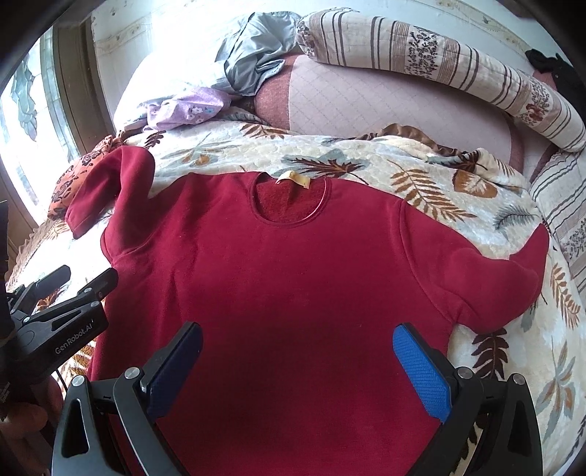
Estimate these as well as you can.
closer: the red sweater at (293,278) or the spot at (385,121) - The red sweater at (293,278).
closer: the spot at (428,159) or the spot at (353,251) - The spot at (353,251).
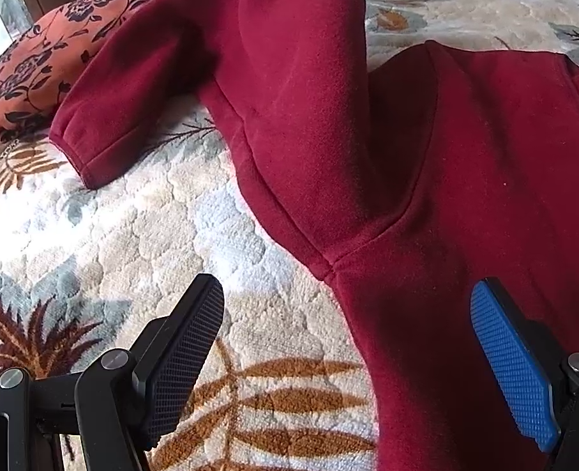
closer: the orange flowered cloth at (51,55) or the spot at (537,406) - The spot at (537,406).
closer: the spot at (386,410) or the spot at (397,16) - The spot at (386,410).
